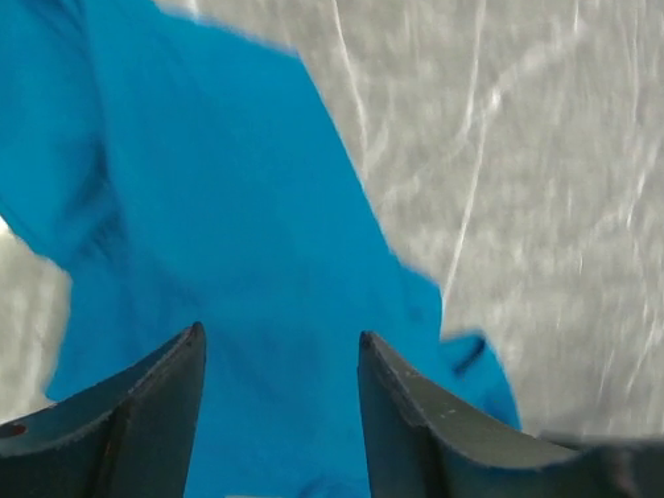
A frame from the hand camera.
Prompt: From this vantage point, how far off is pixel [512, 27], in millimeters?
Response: 479mm.

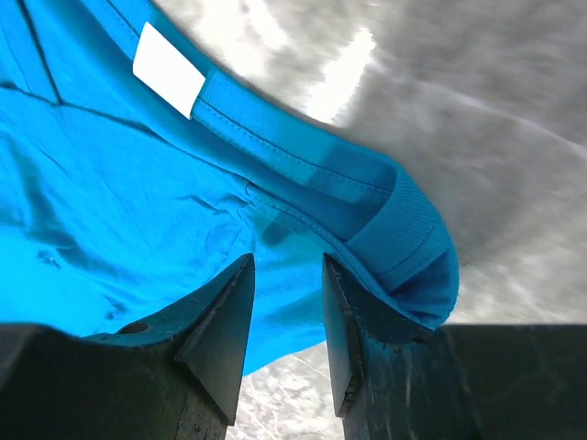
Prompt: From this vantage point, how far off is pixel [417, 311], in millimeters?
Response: 135mm.

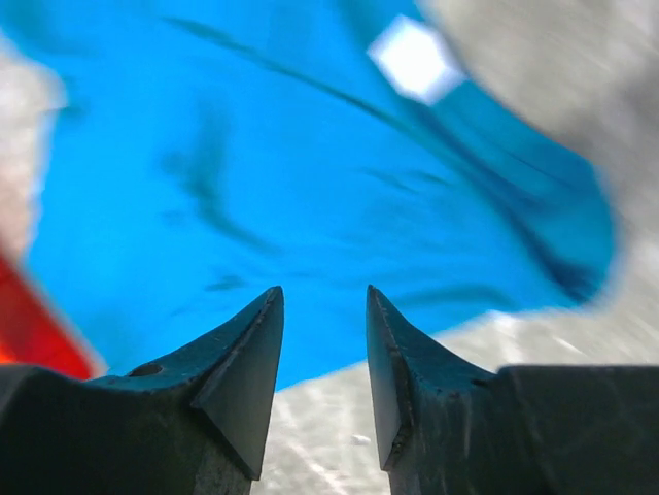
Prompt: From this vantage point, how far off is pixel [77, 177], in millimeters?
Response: 405mm.

